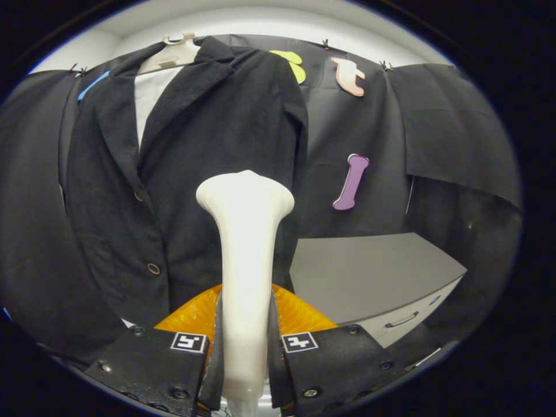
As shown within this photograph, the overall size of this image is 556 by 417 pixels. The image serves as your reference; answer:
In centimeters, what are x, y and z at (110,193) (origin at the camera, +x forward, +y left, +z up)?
(18.4, 23.6, 2.7)

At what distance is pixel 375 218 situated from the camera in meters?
0.884

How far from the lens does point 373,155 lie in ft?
2.603

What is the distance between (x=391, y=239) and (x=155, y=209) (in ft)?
2.039

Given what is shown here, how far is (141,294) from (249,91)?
40.2 centimetres

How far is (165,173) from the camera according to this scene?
199 millimetres

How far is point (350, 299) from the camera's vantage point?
268mm

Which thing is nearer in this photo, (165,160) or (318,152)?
(165,160)

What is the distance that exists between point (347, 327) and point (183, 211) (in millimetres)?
223

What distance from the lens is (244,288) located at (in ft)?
0.353

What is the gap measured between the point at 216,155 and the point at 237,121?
2.28 inches

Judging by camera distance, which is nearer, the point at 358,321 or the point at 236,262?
the point at 236,262

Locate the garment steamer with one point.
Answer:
(245, 255)

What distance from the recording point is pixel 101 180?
176 millimetres

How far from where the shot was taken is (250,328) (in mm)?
91

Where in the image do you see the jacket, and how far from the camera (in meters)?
[174, 174], 0.202 meters

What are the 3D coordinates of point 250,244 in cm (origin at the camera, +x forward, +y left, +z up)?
(12.1, 1.8, -2.7)

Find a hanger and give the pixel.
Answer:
(171, 54)

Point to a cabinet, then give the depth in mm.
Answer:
[370,284], 306 mm

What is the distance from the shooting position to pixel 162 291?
21.9 cm

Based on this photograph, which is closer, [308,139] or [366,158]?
[308,139]
